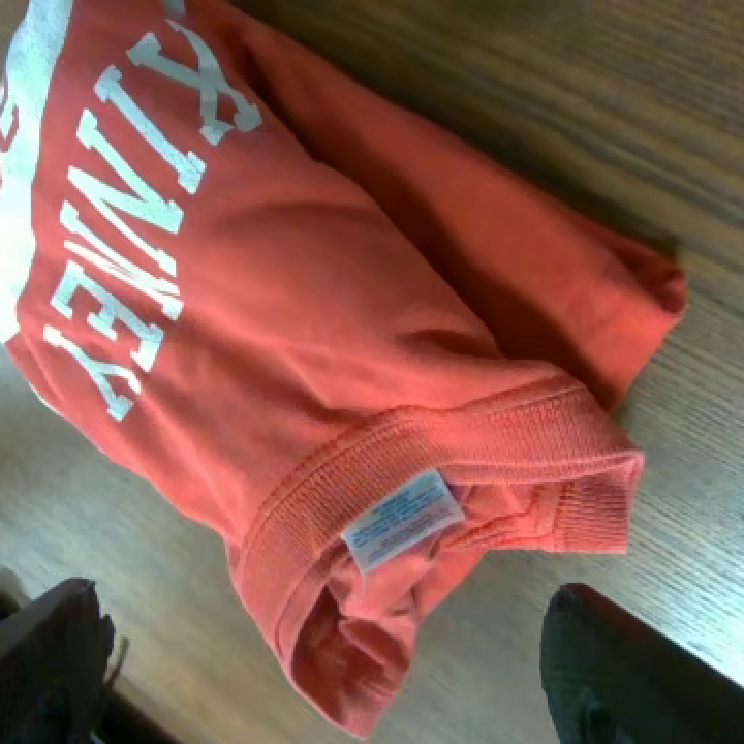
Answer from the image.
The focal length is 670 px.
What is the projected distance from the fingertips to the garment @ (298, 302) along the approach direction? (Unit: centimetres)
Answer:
9.3 centimetres
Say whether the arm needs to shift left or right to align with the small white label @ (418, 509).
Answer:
Right
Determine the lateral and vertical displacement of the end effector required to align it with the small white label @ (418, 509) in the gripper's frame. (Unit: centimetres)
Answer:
Right 2.7 centimetres; down 4.4 centimetres
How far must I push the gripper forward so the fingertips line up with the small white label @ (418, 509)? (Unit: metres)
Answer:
0.085 metres
